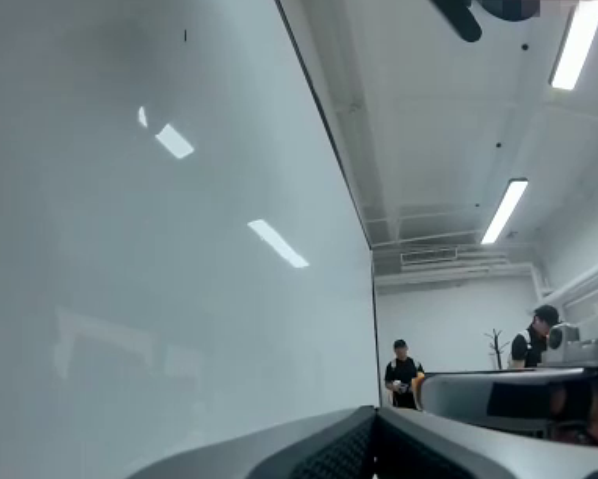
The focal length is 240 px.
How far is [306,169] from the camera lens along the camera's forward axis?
370mm

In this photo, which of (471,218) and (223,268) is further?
(471,218)

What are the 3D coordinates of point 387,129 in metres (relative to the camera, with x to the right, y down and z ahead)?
(0.847, -1.187, 2.316)

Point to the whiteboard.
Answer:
(75,235)

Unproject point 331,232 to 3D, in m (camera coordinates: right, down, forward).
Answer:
(0.059, -0.014, 0.452)

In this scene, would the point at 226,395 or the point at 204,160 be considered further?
the point at 204,160

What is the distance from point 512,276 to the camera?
310.9cm

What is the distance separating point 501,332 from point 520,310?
583 mm

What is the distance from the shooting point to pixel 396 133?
7.648 feet

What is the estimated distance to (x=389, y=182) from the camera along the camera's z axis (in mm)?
2860

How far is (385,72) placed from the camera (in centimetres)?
186.5

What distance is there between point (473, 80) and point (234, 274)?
102.81 inches

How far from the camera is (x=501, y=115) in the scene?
178.1cm

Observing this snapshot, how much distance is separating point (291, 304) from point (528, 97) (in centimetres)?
284.1

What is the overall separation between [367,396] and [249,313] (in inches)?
19.65

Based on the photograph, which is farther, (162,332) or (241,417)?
(241,417)

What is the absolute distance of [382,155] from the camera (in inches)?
101.73

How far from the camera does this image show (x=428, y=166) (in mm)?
2585
